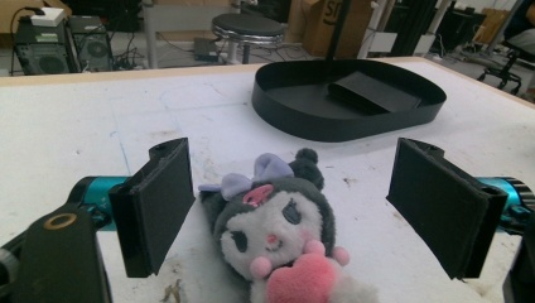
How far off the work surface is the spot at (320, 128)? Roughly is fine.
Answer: Its height is 2 centimeters.
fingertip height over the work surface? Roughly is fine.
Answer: I'd estimate 9 centimeters.
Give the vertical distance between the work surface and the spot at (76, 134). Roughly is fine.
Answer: Its height is 0 centimeters.
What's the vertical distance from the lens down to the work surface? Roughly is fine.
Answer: It's 16 centimeters up.
